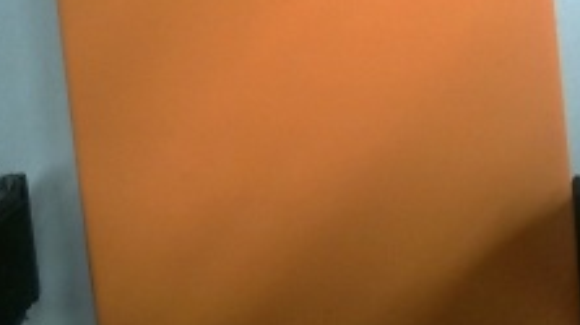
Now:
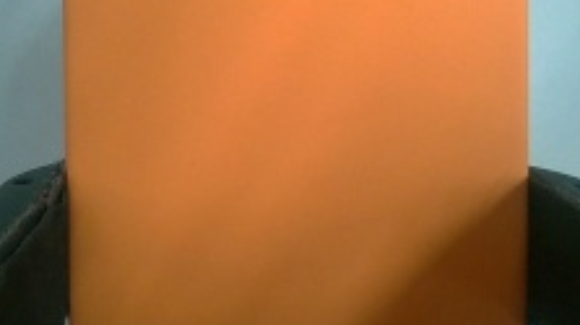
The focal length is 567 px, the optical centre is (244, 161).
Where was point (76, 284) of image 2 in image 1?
moved
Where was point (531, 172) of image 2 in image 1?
on the gripper
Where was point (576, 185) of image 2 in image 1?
on the gripper
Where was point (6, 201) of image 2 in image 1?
on the gripper
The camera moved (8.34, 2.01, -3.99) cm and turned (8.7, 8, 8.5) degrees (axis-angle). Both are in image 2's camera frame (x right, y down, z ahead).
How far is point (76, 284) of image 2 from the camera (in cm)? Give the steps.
Match in image 1: it moved, so can't triangulate
Depth: about 8.0 cm
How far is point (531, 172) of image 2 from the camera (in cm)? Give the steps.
Match in image 1: it moves with the camera, so can't triangulate
Depth: about 8.3 cm
